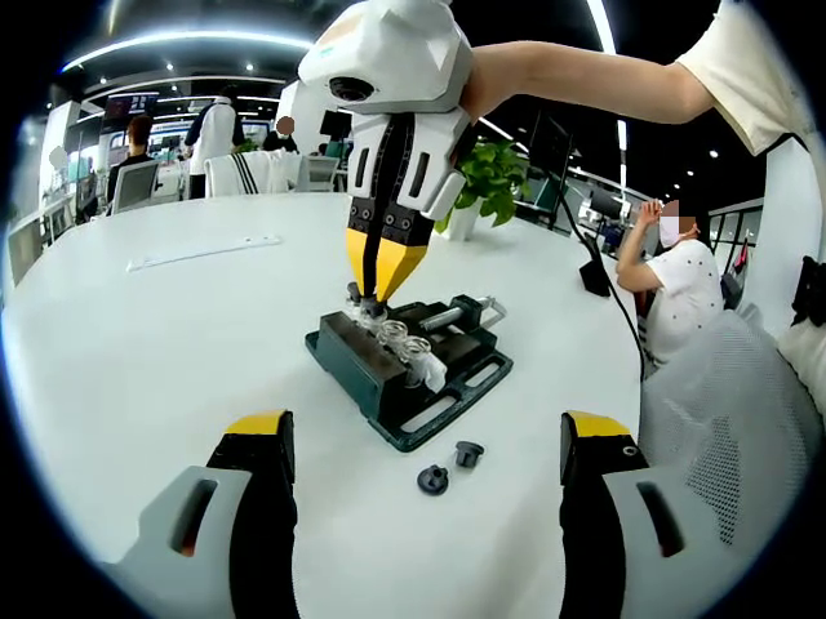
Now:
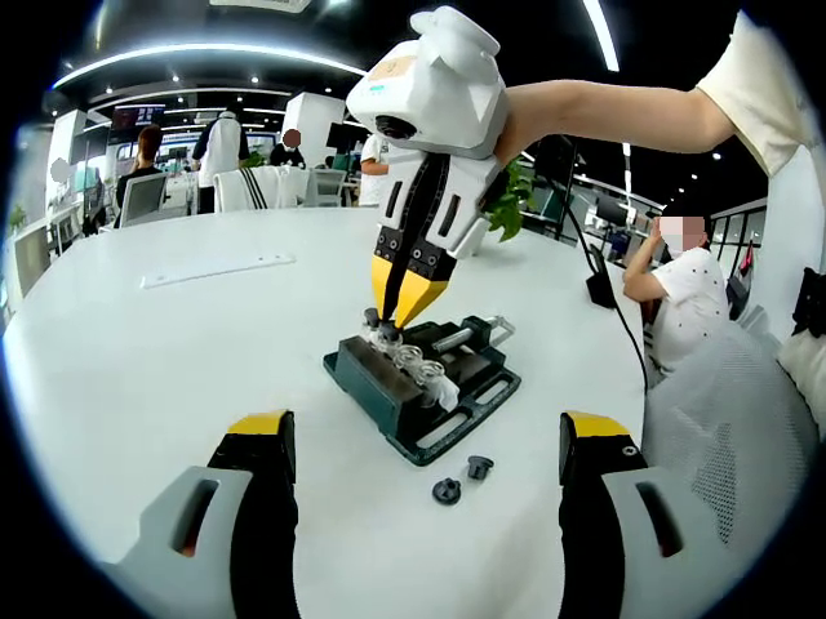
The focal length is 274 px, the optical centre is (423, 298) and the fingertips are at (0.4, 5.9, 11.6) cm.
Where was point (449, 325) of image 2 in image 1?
[438, 305]
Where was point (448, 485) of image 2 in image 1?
[434, 473]
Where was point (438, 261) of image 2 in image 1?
[412, 224]
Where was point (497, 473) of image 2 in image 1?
[488, 461]
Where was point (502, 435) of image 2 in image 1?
[493, 420]
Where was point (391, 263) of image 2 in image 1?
[366, 234]
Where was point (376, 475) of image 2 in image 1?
[359, 460]
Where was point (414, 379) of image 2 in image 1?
[398, 356]
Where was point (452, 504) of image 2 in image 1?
[439, 494]
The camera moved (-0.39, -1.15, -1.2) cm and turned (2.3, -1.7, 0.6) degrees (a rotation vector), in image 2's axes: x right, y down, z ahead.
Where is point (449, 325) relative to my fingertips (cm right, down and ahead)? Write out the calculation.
Same point in image 1: (438, 305)
Lens distortion: small
Without the rotation = (438, 305) rotated by (-2.3, 1.7, -0.6) degrees = (446, 316)
Shift in y = 316 - 325 = -9 px, too small to triangulate
Depth by eye ≈ 30.7 cm
Right of the camera = (x - centre x) × depth / focal length = (449 - 423) × 30.7 / 274 = 2.9 cm
Down from the camera = (y - centre y) × depth / focal length = (325 - 298) × 30.7 / 274 = 3.0 cm
Offset = (right, down, depth) - fingertips = (2.9, 3.0, 30.7) - (0.4, 5.9, 11.6) = (2.5, -2.9, 19.1) cm
Is that point where the fingertips would close? no
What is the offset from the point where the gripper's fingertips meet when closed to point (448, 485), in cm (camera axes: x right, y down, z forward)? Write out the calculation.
Same point in image 1: (434, 473)
Lens distortion: too large to triangulate
Depth by eye ≈ 14.4 cm
Right of the camera ≈ 1.6 cm
Down from the camera ≈ 11.9 cm
Offset = (right, down, depth) - fingertips = (1.6, 11.9, 14.4) - (0.4, 5.9, 11.6) = (1.2, 6.0, 2.8) cm
Is that point where the fingertips would close? no
